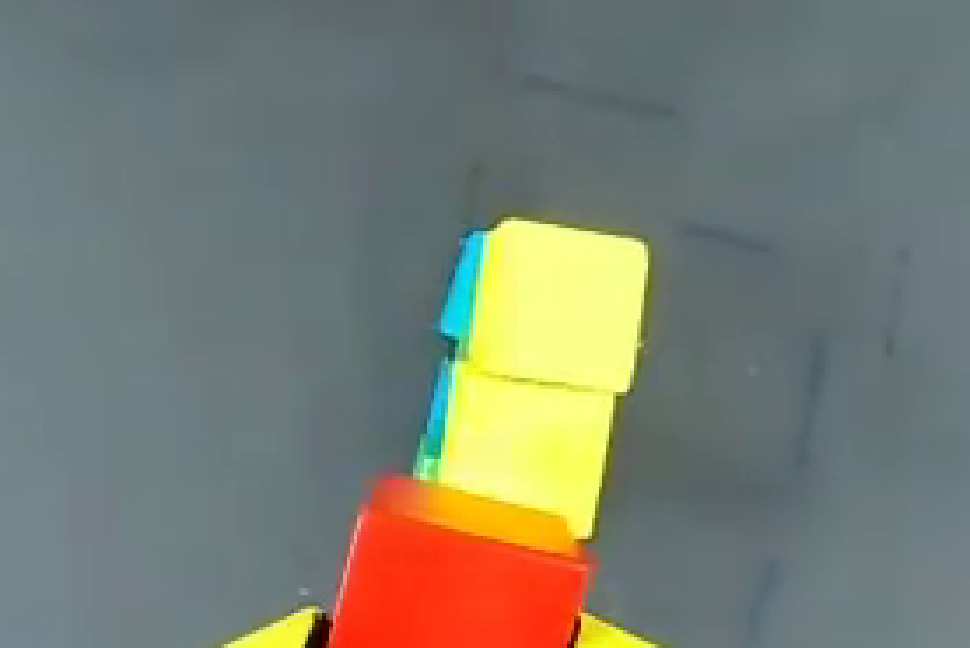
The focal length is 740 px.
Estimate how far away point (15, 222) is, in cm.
21.3
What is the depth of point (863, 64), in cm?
23.2
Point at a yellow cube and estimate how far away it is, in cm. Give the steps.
Location: (562, 288)
Endpoints: (476, 292), (639, 319)
Size in the image = sqrt((639 - 476)^2 + (319 - 292)^2) = 165 px
Physical size: about 3.2 cm
Distance = focal length * physical size / size in the image = 740 * 3.2 / 165 = 14.4 cm
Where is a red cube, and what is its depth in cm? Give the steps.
Location: (460, 586)
Endpoints: (343, 587), (568, 643)
Size in the image = sqrt((568 - 343)^2 + (643 - 587)^2) = 232 px
Physical size: about 2.9 cm
Distance = focal length * physical size / size in the image = 740 * 2.9 / 232 = 9.2 cm
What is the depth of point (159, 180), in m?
0.22
